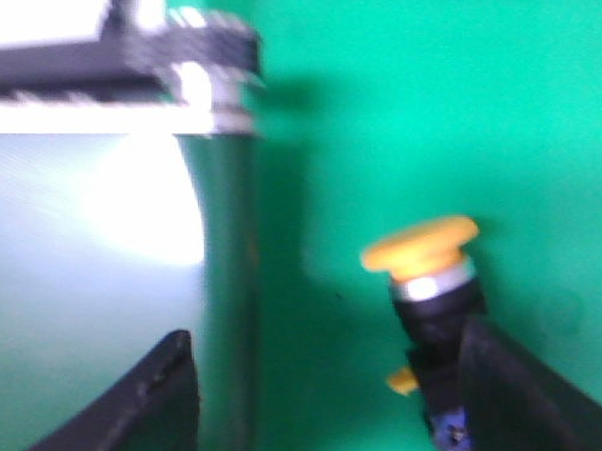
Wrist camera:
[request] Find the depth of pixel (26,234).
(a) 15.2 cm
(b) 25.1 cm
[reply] a
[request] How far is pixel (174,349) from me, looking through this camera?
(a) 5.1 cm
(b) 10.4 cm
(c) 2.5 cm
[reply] b
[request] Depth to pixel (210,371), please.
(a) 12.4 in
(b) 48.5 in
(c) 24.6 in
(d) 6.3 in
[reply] d
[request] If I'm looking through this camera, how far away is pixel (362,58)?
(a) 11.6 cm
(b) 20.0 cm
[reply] b
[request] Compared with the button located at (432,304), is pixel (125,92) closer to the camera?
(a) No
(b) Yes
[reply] b
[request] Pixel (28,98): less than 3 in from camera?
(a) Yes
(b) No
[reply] b
